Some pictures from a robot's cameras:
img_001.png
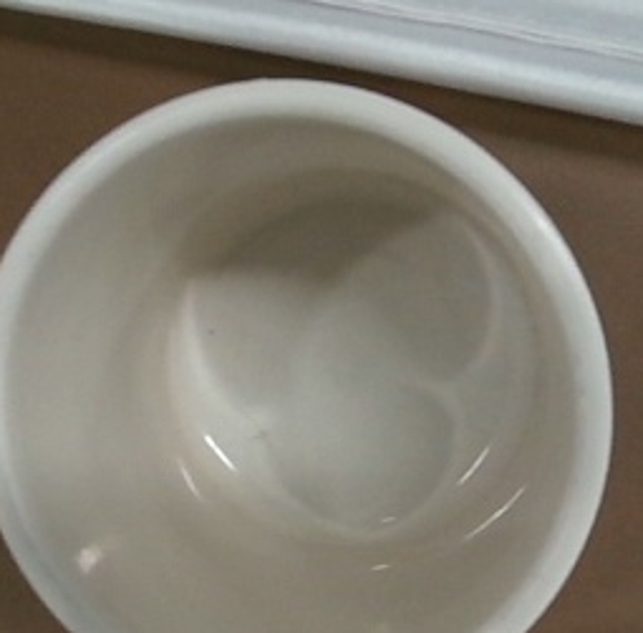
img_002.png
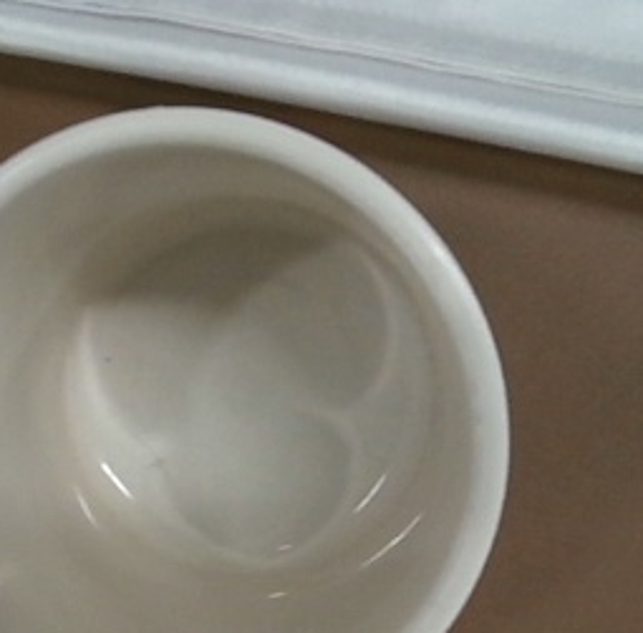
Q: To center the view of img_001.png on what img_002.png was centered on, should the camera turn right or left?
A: right
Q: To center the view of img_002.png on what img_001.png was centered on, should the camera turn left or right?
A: left
